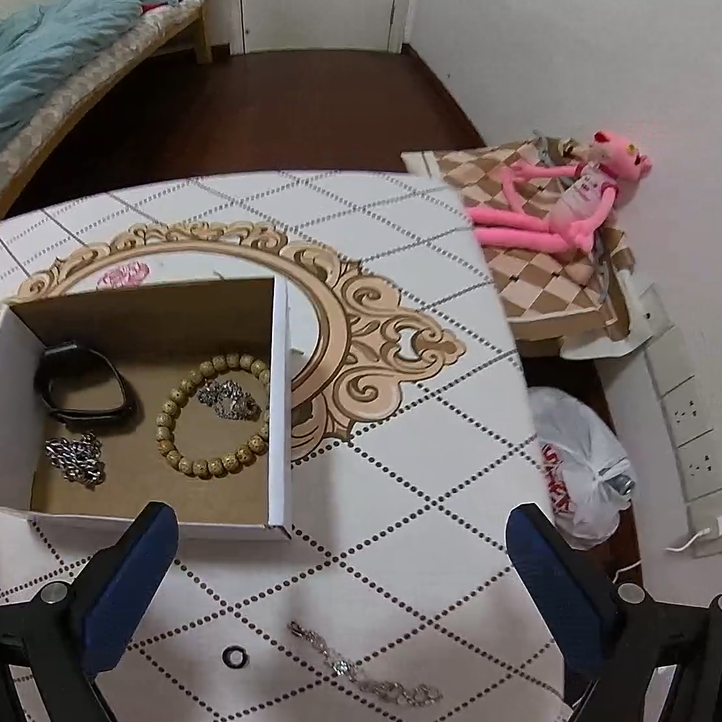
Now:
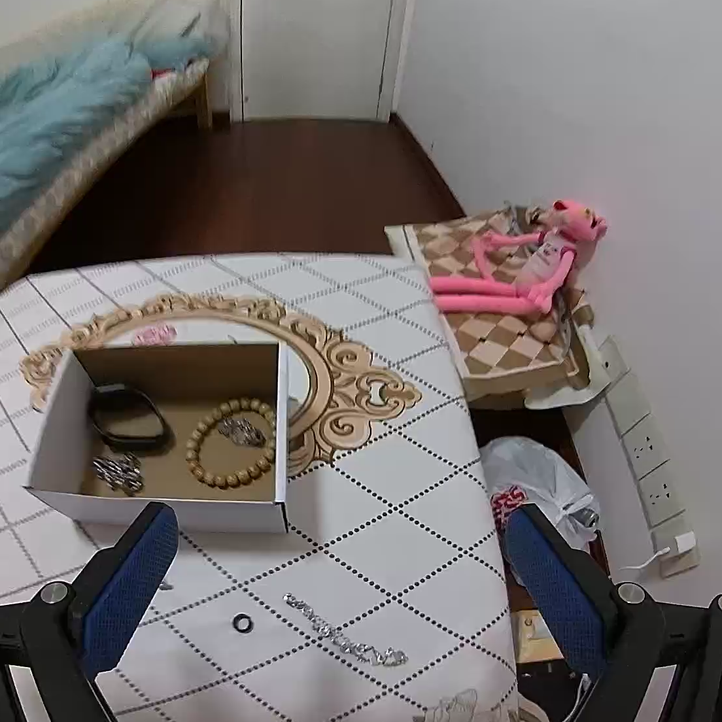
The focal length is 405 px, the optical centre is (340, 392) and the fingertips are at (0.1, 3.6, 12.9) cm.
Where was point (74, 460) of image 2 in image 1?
[21, 445]
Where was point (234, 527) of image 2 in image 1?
[222, 534]
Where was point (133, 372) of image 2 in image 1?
[88, 326]
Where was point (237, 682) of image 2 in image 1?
out of view
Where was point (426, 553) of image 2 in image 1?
[471, 564]
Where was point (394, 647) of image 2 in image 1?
[427, 683]
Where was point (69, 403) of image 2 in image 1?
[9, 372]
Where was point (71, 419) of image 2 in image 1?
[14, 392]
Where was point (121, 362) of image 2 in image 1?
[74, 314]
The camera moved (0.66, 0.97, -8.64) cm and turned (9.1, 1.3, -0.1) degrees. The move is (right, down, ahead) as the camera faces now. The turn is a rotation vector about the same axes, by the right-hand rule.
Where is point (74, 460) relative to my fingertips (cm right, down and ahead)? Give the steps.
In image 1: (21, 445)
Lens distortion: too large to triangulate
Estimated depth ≈ 26.9 cm
Right of the camera ≈ -21.2 cm
Down from the camera ≈ 5.5 cm
From the fingertips = (right, down, depth) - fingertips = (-21.2, 5.5, 26.9) - (0.1, 3.6, 12.9) = (-21.3, 1.9, 14.0) cm
If I closed now, would that point be between the fingertips? no
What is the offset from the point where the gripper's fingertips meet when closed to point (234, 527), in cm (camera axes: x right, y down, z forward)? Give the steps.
In image 1: (222, 534)
Lens distortion: small
Corrected for the turn = (222, 534) rotated by (-9.1, -1.3, 0.1) degrees = (203, 612)
Parallax in y = 612 - 527 = 85 px
Pixels from centre = 612 - 392 = 220 px
Depth = (focal length · move down - pixels from centre · move ahead) / parallax = (405 · 0.97 - 220 · (-8.64)) / 85 = (392.85 - (-1900.8)) / 85 = 2293.65 / 85 = 27.0 cm
Right of the camera ≈ -7.5 cm
Down from the camera ≈ 9.6 cm
From the fingertips = (right, down, depth) - fingertips = (-7.5, 9.6, 27.0) - (0.1, 3.6, 12.9) = (-7.6, 6.0, 14.1) cm
If I closed now, would that point be between the fingertips? no
